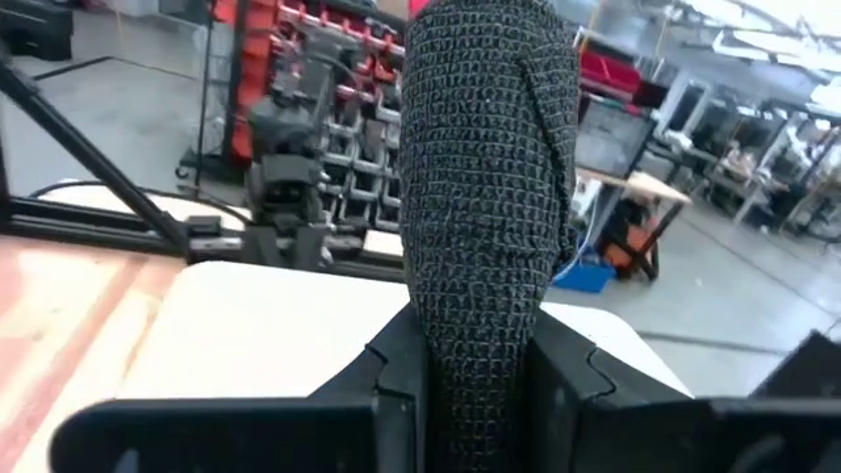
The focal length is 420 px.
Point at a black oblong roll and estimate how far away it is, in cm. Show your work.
Pixel: (489, 111)
Edges: (401, 233), (569, 239)
Size in pixels = sqrt((569 - 401)^2 + (239 - 233)^2) = 168 px
True size: about 3.4 cm
Distance = focal length * true size / size in pixels = 420 * 3.4 / 168 = 8.5 cm
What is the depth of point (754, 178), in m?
4.587
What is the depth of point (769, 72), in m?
4.394
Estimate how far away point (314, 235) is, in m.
0.433
